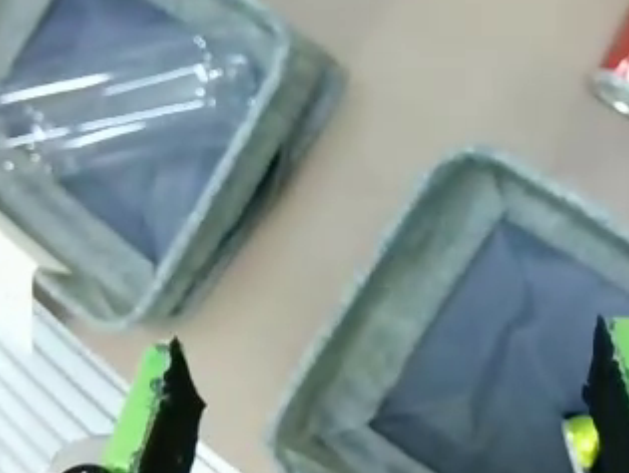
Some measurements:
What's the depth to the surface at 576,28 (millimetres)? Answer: 442
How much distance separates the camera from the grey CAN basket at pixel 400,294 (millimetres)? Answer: 445
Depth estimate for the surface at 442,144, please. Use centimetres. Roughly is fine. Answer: 46
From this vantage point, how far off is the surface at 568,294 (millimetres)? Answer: 431
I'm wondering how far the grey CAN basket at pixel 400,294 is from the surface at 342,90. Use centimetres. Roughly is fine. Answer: 14
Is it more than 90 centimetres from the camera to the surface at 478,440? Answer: no
